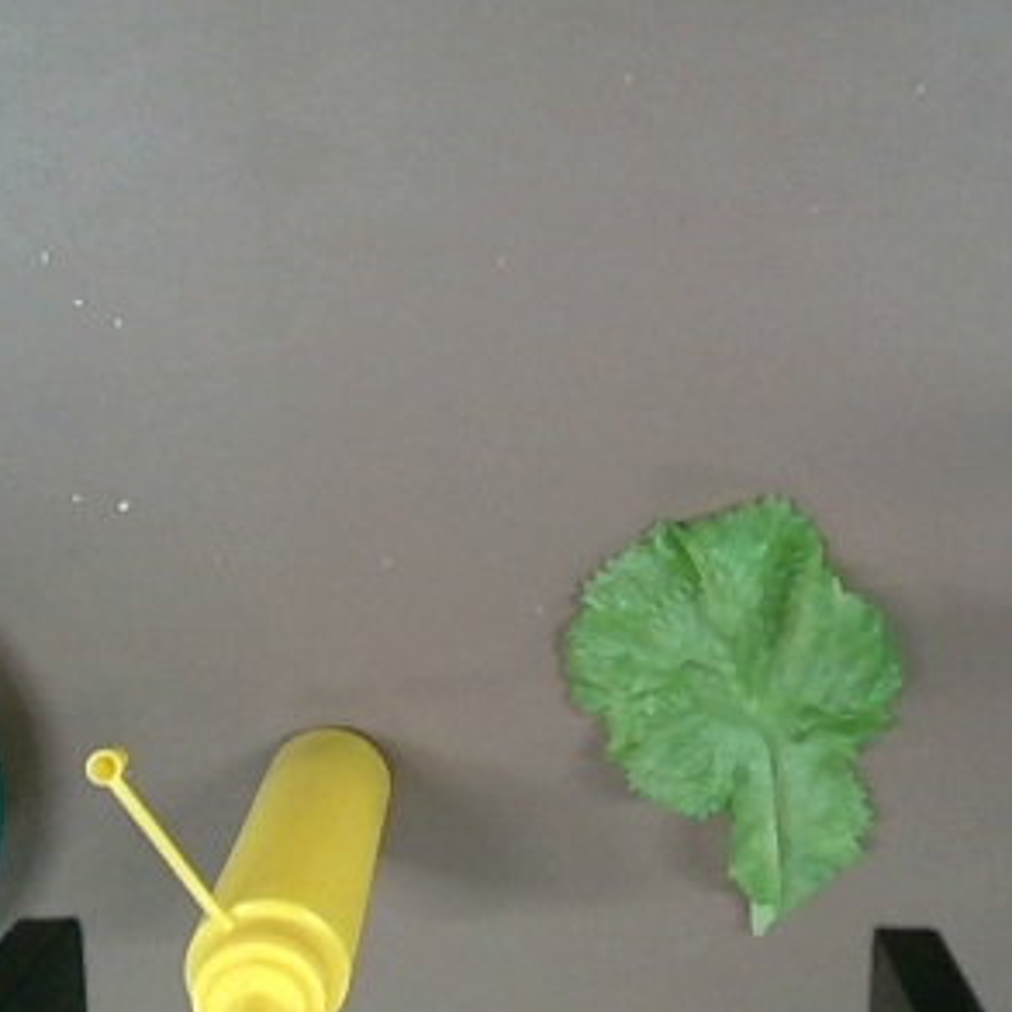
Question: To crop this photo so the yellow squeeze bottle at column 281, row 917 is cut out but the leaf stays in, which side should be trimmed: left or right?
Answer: left

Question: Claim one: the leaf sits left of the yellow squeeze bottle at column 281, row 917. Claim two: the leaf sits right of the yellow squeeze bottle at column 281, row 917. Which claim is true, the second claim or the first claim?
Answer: the second claim

